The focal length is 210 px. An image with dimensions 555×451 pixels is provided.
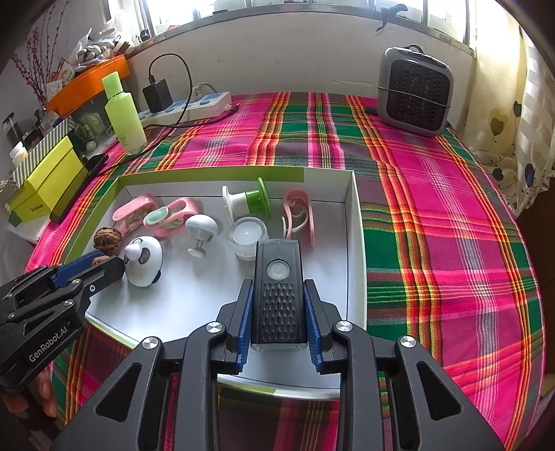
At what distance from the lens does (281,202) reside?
0.181 m

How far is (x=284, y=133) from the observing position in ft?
0.855

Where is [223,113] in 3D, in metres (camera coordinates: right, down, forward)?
(-0.094, -0.213, 0.333)

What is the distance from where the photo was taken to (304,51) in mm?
355

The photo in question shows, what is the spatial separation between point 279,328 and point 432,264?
130 millimetres

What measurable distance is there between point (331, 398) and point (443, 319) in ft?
0.342

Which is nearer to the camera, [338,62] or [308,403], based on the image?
[308,403]

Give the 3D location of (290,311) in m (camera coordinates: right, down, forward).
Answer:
(0.007, 0.039, 0.101)

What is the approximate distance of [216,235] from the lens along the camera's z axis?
0.517 feet

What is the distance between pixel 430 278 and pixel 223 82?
579mm

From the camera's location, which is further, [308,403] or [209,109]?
[209,109]

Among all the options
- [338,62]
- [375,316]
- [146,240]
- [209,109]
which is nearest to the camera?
[375,316]

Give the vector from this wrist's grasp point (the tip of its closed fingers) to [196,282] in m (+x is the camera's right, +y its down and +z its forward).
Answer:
(-0.059, 0.000, 0.017)

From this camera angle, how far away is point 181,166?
238 millimetres

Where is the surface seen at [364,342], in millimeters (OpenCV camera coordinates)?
(33, 41, 68)

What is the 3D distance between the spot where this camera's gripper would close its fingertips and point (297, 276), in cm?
2.3

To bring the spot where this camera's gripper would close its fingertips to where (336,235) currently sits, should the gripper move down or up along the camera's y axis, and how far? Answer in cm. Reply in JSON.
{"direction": "up", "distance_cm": 3.4}

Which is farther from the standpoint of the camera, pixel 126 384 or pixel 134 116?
pixel 134 116

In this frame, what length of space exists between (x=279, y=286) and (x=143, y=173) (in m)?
0.177

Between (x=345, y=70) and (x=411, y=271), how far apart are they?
0.480m

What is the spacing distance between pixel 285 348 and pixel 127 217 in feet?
0.568

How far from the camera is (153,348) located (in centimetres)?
6.1

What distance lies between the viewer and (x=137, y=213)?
170 millimetres

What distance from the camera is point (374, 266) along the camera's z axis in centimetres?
14.1

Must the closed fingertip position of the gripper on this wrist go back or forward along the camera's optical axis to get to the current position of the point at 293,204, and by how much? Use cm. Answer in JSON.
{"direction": "forward", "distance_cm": 2.9}

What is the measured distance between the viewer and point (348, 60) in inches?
13.86

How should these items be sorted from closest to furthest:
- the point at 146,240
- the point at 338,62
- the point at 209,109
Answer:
1. the point at 146,240
2. the point at 209,109
3. the point at 338,62
